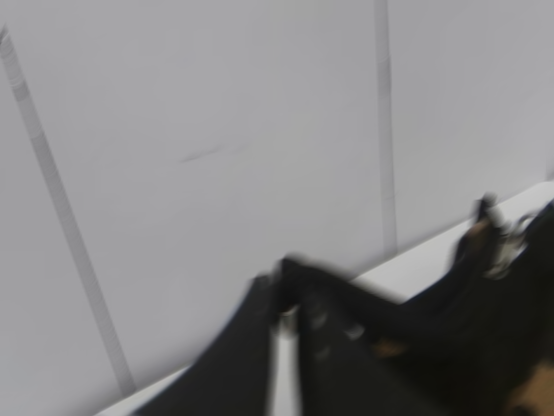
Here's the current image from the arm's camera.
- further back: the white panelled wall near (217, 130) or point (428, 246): Point (428, 246).
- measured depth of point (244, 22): 43.5 cm.
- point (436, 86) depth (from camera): 60.4 cm.
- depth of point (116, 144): 40.4 cm.
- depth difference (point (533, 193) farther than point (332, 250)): 19.7 cm.
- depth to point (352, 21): 50.0 cm.
